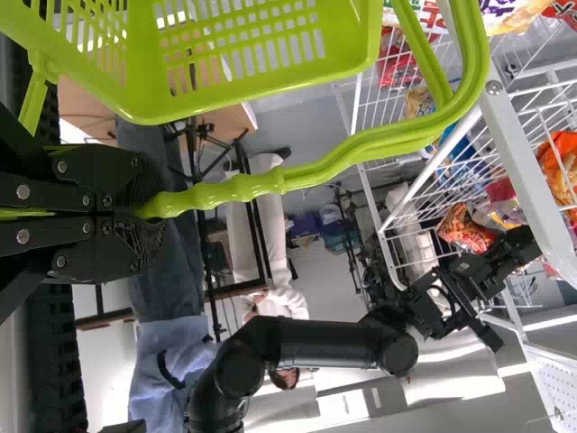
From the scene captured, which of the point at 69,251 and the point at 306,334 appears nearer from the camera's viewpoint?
the point at 69,251

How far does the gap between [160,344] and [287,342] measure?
876 millimetres

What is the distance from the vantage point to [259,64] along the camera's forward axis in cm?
34.5

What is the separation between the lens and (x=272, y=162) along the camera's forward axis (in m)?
2.393

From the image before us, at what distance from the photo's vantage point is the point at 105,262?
0.154 meters

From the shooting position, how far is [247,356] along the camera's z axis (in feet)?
1.766

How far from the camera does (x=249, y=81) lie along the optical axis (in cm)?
32.9

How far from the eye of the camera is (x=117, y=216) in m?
0.159

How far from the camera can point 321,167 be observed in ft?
0.593

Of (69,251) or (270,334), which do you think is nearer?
(69,251)

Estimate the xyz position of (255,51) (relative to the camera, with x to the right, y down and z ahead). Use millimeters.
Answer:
(-31, -156, 342)

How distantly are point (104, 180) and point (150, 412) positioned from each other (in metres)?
1.359

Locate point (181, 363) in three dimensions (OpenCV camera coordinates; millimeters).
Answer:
(-371, 528, 1231)

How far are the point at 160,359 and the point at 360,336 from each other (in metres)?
0.917

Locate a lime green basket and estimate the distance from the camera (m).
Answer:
(144, 80), 0.327 m

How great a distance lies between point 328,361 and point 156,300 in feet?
3.038

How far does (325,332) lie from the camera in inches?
22.50
